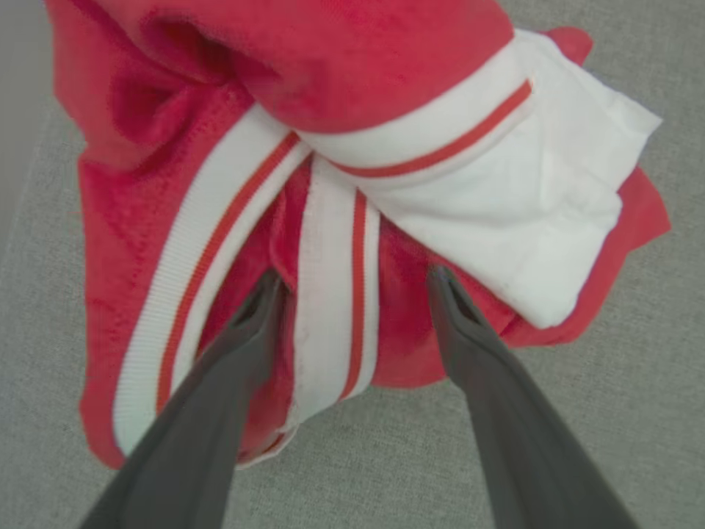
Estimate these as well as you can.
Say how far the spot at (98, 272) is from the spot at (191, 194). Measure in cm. 3.2
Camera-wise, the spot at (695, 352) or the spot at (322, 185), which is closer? spot at (322, 185)
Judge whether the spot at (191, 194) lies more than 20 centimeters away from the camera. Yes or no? No
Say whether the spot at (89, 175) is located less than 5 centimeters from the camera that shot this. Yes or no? No
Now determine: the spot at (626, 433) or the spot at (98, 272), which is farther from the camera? spot at (626, 433)
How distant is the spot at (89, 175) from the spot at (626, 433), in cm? 21.4
